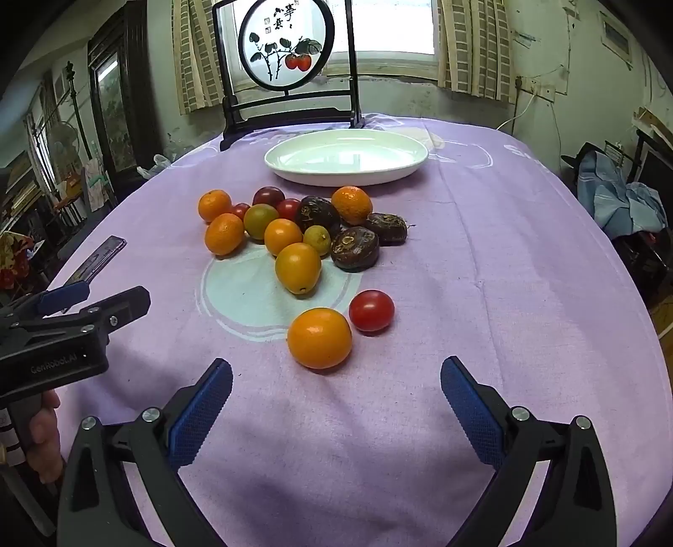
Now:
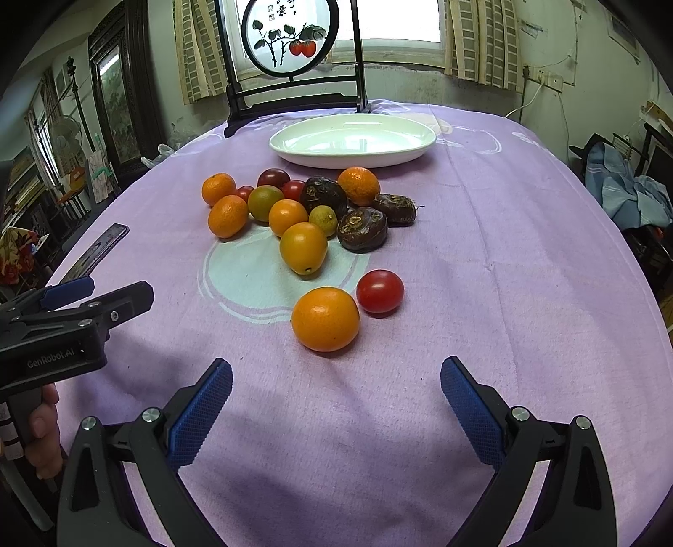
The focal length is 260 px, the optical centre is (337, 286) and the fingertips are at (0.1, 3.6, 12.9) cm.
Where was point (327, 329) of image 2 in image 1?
[321, 347]
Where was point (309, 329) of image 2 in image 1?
[304, 347]
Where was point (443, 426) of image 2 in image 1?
[432, 437]
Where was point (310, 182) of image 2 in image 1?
[304, 202]
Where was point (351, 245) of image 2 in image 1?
[343, 264]
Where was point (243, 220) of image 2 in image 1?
[239, 238]
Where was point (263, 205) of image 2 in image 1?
[258, 223]
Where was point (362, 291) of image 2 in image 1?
[355, 311]
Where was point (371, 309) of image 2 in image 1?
[363, 328]
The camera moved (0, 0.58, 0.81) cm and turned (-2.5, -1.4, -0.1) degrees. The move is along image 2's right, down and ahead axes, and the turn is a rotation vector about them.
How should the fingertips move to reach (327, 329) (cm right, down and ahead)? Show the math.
In image 1: (321, 347)
Lens distortion: small
Without the rotation = (321, 347) rotated by (2.5, 1.4, 0.1) degrees = (327, 335)
Parallax in y = 335 − 329 = 6 px, too small to triangulate
Depth ≈ 13.8 cm
Right of the camera = (x − centre x) × depth ÷ focal length = (327 − 337) × 13.8 ÷ 260 = -0.5 cm
Down from the camera = (y − centre y) × depth ÷ focal length = (329 − 286) × 13.8 ÷ 260 = 2.3 cm
Offset = (right, down, depth) − fingertips = (-0.5, 2.3, 13.8) − (0.1, 3.6, 12.9) = (-0.6, -1.3, 0.9) cm
Between the fingers? maybe
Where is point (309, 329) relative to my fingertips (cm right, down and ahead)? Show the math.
In image 1: (304, 347)
Lens distortion: small
Without the rotation = (304, 347) rotated by (2.5, 1.4, 0.1) degrees = (311, 335)
Parallax in y = 335 − 329 = 6 px, too small to triangulate
Depth ≈ 14.0 cm
Right of the camera = (x − centre x) × depth ÷ focal length = (309 − 337) × 14.0 ÷ 260 = -1.5 cm
Down from the camera = (y − centre y) × depth ÷ focal length = (329 − 286) × 14.0 ÷ 260 = 2.3 cm
Offset = (right, down, depth) − fingertips = (-1.5, 2.3, 14.0) − (0.1, 3.6, 12.9) = (-1.6, -1.3, 1.1) cm
Between the fingers? maybe
